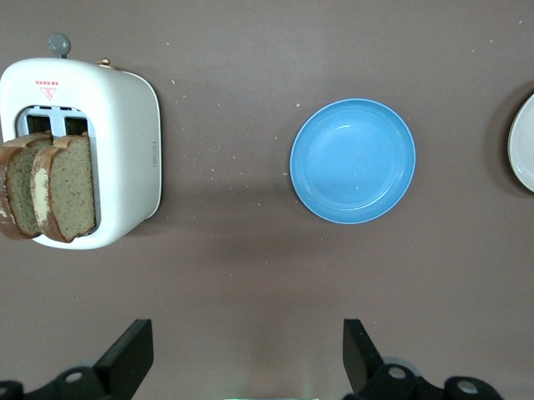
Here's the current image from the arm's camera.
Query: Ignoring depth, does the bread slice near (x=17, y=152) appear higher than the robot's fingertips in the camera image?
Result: Yes
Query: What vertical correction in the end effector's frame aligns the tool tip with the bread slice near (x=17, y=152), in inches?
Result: Up by 3.9 inches
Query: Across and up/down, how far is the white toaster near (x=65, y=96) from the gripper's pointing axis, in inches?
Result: Left by 8.3 inches, then up by 6.4 inches
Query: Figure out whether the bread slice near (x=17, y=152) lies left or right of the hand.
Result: Left
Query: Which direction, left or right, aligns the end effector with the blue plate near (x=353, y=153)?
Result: Right
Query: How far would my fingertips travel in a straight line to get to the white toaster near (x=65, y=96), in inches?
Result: Roughly 13.0 inches
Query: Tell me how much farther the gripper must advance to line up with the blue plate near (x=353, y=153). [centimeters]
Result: Roughly 36.8 centimeters
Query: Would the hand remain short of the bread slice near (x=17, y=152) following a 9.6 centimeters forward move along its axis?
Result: Yes
